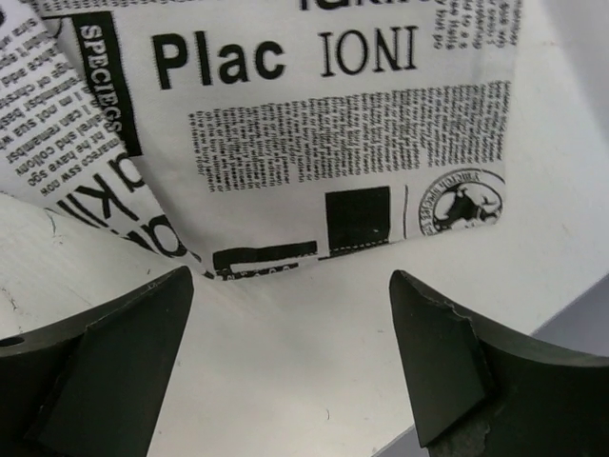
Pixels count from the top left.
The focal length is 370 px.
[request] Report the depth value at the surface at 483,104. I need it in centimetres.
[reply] 17.9 centimetres
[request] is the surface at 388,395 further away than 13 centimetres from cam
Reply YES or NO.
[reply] YES
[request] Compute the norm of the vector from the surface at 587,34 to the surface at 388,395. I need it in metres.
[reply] 0.221 metres
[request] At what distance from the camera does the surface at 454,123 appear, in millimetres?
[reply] 180 millimetres
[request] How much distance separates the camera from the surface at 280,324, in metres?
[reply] 0.204 metres
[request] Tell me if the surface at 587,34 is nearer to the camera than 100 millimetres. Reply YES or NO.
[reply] NO
